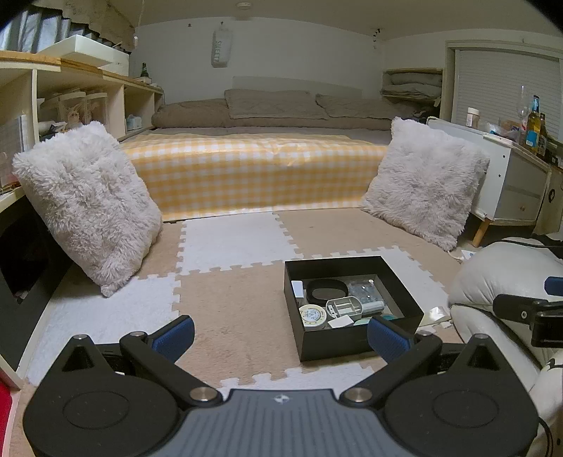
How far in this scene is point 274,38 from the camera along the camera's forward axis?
1.597 metres

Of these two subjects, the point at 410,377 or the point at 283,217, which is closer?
the point at 410,377

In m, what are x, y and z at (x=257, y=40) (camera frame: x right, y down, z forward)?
(-0.187, -1.743, 1.583)

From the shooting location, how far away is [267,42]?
1.605 meters

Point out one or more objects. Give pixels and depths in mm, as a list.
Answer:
- black open box (352,343): 363 mm

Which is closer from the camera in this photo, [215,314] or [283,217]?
[215,314]

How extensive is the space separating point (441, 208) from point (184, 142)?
78.3cm

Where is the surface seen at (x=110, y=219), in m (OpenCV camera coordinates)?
(-0.353, -0.078, 0.458)

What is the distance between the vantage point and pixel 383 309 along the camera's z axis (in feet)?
1.479

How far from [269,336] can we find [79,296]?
1.406ft

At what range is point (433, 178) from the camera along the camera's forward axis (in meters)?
0.661

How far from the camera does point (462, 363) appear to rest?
0.212ft

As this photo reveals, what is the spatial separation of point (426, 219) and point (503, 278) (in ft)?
1.263

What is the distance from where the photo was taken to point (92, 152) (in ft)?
1.404

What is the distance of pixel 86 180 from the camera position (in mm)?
401

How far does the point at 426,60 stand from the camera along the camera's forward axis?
1.381 m

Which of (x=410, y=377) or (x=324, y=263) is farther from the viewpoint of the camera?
(x=324, y=263)

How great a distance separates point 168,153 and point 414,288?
724 millimetres
